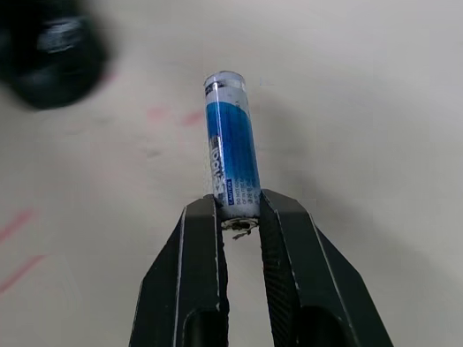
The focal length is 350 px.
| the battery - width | 1.4 centimeters |
